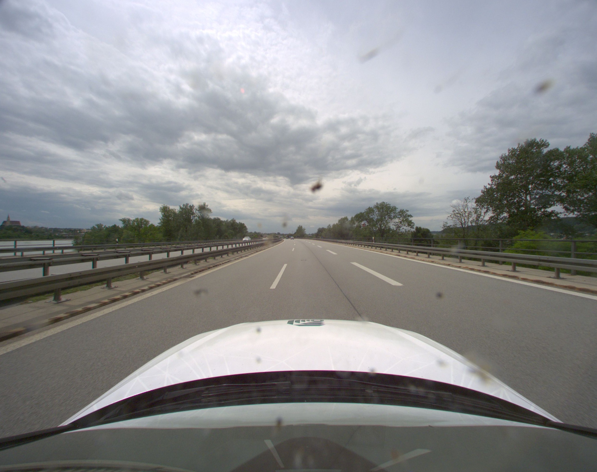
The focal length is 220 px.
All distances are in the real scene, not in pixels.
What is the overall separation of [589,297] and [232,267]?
38.8 feet

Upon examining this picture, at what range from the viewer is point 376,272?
8.75 m

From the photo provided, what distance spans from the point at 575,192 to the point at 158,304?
58075 mm

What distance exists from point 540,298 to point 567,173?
53957mm

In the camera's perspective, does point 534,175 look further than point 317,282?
Yes

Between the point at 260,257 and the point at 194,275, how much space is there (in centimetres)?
749

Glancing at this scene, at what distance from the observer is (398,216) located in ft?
211

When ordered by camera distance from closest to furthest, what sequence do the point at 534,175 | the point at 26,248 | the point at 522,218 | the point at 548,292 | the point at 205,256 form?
the point at 548,292, the point at 205,256, the point at 26,248, the point at 534,175, the point at 522,218

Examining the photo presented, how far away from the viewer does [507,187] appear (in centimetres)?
4108

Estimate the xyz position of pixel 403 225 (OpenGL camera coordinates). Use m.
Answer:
(29.12, 2.68, -64.55)

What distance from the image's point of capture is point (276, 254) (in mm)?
19673

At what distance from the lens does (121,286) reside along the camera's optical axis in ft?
21.5

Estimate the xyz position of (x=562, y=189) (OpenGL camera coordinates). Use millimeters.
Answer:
(44355, 7570, -38174)

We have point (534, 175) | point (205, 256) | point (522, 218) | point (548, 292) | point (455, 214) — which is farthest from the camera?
point (455, 214)

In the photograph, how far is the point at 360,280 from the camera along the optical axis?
7422 millimetres

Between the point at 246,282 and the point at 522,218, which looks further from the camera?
the point at 522,218

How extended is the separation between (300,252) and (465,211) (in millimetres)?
55712

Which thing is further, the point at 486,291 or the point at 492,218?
the point at 492,218

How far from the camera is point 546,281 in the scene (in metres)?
6.20

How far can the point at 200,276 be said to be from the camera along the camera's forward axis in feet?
29.0

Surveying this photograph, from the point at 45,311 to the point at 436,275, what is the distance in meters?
10.4

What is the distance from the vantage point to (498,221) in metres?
50.6

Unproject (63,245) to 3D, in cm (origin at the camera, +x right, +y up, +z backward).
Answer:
(-1966, -89, -1839)
